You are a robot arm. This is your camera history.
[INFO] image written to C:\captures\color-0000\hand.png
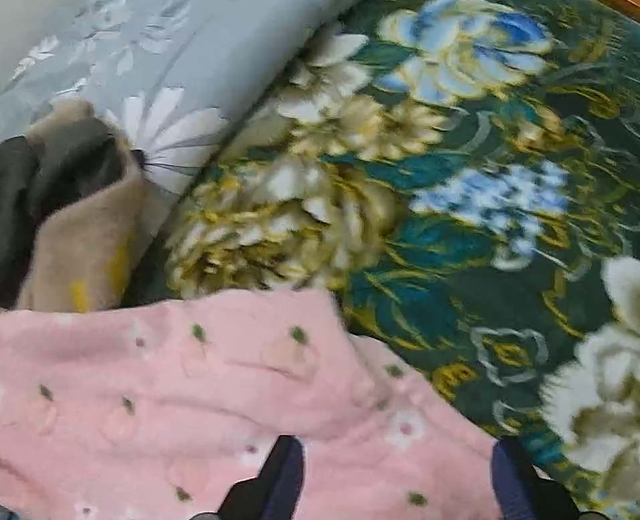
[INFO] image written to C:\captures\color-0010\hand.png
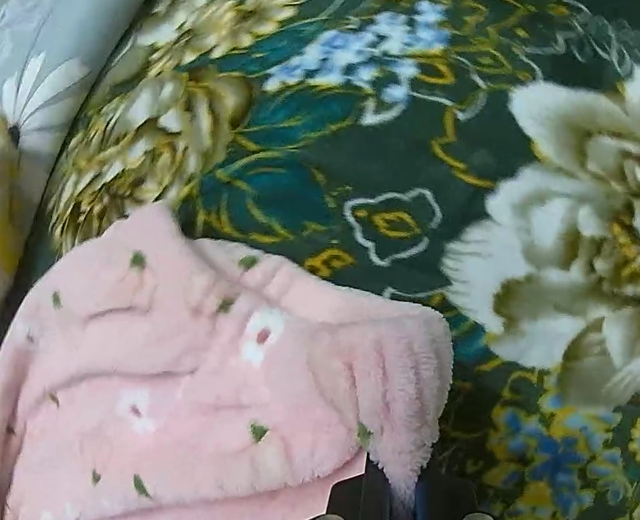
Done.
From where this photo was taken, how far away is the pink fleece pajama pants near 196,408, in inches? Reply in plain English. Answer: The depth is 7.5in.
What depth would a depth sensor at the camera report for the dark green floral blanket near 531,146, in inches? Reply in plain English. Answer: Approximately 7.8in.
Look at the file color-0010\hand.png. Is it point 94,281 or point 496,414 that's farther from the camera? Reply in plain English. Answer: The farther one is point 94,281.
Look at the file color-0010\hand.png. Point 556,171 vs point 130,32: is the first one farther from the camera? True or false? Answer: False
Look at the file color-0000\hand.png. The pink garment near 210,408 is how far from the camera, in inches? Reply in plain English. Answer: Maybe 11.3in.
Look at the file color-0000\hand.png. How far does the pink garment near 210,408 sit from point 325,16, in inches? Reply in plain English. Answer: That's roughly 16.5in.
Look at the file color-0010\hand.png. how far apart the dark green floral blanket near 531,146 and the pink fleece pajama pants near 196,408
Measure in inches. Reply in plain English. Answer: Around 8.7in.
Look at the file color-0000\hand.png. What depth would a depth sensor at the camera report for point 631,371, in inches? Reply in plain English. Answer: 8.7in or so.
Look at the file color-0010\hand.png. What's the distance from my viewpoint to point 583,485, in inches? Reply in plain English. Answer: Roughly 6.2in.
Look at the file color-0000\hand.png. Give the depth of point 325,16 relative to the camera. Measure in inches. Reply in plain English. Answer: 16.5in from the camera.
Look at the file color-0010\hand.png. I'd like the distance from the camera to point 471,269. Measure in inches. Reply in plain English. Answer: I'd estimate 7.8in.
